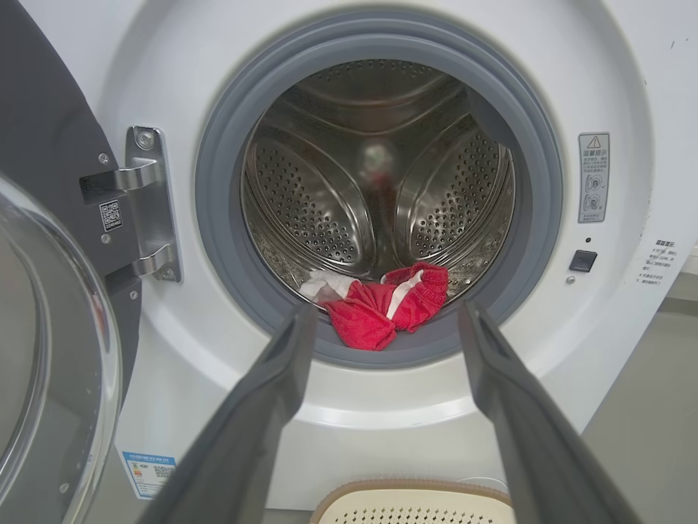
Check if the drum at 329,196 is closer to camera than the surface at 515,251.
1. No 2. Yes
1
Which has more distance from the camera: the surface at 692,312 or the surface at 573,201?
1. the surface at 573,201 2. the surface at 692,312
2
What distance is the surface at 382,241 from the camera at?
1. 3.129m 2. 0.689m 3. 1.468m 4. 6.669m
2
